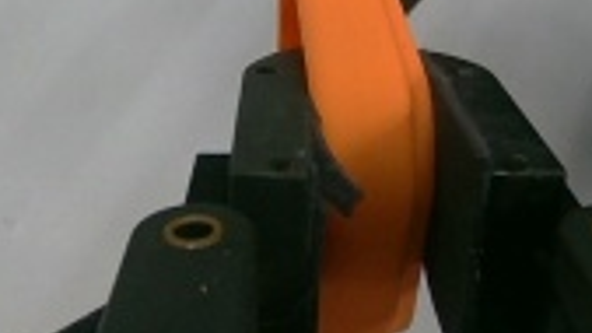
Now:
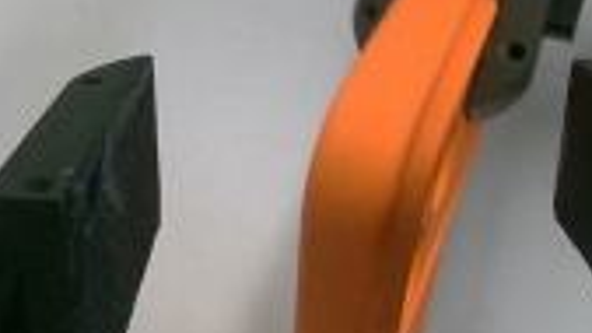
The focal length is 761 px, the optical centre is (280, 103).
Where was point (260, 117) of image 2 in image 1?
hidden
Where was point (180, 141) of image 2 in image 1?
hidden
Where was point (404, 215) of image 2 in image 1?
moved
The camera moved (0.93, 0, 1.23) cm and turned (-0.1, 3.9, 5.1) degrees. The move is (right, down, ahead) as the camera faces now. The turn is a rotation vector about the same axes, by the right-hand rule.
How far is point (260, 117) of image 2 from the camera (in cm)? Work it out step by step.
Match in image 1: hidden, so can't triangulate
Depth by eye ≈ 30.9 cm
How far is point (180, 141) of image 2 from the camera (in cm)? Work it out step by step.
Match in image 1: hidden, so can't triangulate
Depth by eye ≈ 29.0 cm
